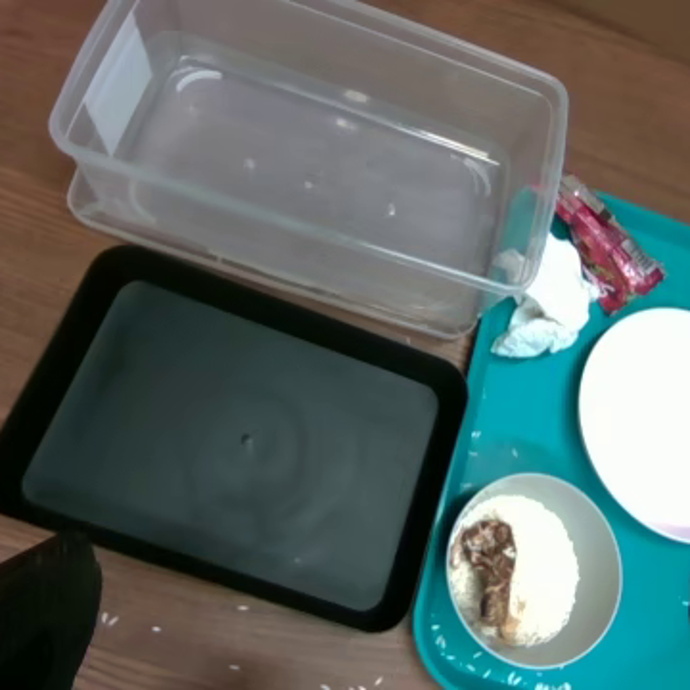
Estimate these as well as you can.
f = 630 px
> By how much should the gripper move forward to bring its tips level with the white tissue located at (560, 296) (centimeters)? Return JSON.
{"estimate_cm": 37.7}
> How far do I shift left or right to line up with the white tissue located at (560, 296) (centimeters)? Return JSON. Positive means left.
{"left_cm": -12.4}
